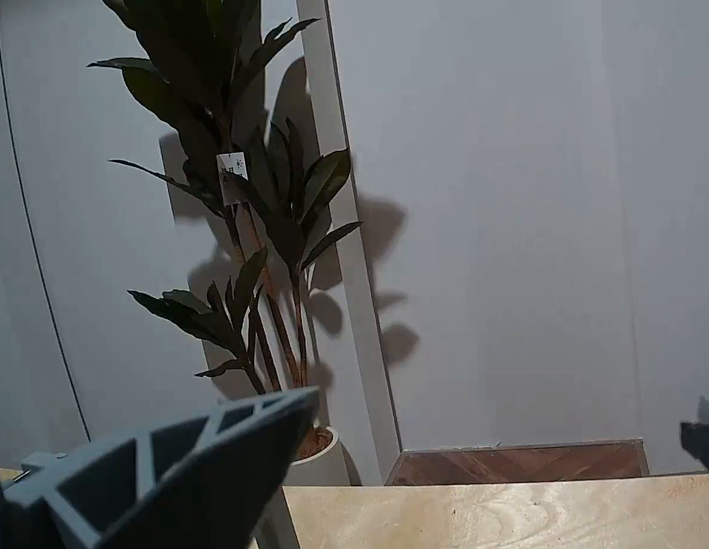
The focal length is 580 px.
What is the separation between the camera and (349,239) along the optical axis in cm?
172.9

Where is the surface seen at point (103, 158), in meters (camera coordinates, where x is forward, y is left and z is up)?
(2.069, 0.855, 0.385)

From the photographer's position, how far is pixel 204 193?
1575mm

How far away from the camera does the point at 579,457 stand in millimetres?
1687

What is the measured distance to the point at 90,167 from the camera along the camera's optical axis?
2101 millimetres

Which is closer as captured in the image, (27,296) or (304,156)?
(304,156)

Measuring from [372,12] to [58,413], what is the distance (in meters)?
1.874

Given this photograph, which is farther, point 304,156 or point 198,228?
point 198,228

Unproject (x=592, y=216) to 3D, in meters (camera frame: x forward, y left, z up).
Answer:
(1.548, -0.659, 0.160)

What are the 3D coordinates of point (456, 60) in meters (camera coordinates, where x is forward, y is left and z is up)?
(1.581, -0.265, 0.601)

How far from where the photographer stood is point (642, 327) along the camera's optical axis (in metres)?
1.406

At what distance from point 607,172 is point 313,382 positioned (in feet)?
3.438

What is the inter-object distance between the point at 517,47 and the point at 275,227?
0.816m

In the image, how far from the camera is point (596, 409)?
1694 mm

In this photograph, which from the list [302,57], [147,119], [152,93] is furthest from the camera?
[147,119]

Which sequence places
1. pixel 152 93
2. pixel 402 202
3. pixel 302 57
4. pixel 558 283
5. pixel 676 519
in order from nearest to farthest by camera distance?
pixel 676 519, pixel 152 93, pixel 302 57, pixel 558 283, pixel 402 202

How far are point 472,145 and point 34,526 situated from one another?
1.641 meters

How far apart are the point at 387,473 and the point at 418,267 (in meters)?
0.655

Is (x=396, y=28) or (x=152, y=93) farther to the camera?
(x=396, y=28)

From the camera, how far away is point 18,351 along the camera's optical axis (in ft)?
7.269

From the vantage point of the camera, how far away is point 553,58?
1479 millimetres

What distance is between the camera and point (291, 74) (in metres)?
1.555

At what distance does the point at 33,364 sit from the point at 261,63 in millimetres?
1534
